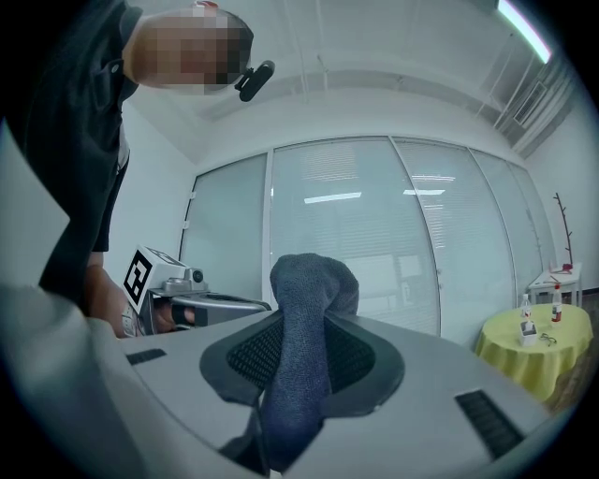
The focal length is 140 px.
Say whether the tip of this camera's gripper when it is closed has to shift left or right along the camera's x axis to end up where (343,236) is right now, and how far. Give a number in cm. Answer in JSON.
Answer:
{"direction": "right", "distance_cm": 27.2}

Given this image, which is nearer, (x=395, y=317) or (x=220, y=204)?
(x=395, y=317)

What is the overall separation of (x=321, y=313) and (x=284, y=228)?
86.2cm

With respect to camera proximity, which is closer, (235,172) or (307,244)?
(307,244)

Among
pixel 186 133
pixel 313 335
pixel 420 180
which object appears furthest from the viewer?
pixel 186 133

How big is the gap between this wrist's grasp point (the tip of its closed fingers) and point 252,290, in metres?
0.859

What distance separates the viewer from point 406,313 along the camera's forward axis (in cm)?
65.6

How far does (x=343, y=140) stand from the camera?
1.034 metres

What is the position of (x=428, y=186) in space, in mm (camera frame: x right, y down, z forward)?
(940, -400, 796)

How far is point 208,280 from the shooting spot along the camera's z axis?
37.37 inches

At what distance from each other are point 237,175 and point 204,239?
0.630 meters

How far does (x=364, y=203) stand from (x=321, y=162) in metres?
0.473

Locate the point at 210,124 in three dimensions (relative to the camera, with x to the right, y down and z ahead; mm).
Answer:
(-1224, -1566, 1391)

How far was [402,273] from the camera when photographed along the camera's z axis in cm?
71.9

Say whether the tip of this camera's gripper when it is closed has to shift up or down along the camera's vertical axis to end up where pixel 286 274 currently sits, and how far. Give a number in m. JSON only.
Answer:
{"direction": "up", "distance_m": 0.028}

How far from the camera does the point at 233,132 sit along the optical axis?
1.331m

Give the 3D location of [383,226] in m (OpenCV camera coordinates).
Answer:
(0.516, -0.087, 0.810)

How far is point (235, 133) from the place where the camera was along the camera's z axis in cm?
131.7

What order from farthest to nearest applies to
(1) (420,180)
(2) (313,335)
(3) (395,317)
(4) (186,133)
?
(4) (186,133), (1) (420,180), (3) (395,317), (2) (313,335)

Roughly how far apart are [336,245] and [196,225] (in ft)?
3.967

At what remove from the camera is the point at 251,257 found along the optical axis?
36.19 inches

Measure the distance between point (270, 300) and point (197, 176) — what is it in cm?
154.0

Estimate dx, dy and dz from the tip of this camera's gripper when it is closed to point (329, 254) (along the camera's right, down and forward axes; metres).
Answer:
(0.182, 0.033, 0.730)

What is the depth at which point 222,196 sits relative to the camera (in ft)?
3.676

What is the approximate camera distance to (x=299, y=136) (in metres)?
1.112

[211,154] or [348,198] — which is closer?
[348,198]

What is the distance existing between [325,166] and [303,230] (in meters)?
0.534
